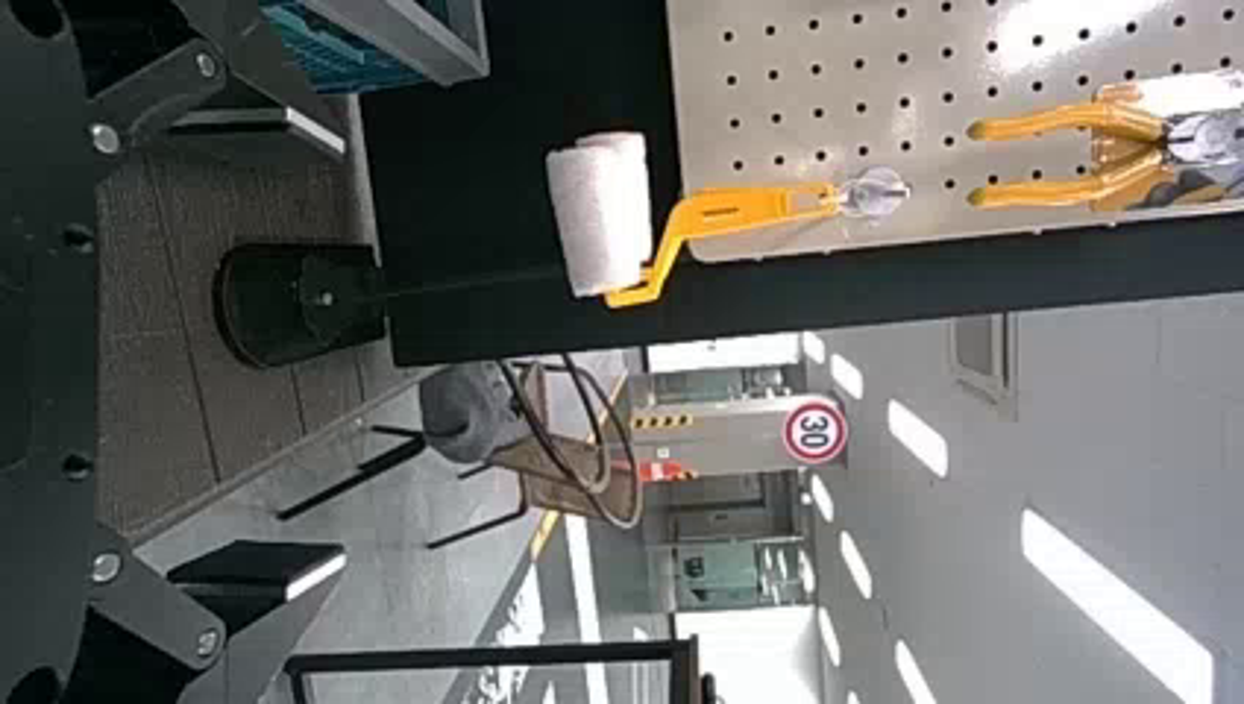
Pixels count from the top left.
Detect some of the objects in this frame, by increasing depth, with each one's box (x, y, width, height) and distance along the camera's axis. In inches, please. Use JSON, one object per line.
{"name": "yellow handled pliers", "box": [968, 103, 276, 105], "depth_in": 13.5}
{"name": "blue plastic crate", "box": [261, 0, 185, 94], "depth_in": 14.1}
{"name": "white metal pegboard", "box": [669, 0, 575, 261], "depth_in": 17.4}
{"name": "speed limit sign", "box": [783, 402, 65, 61], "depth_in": 187.1}

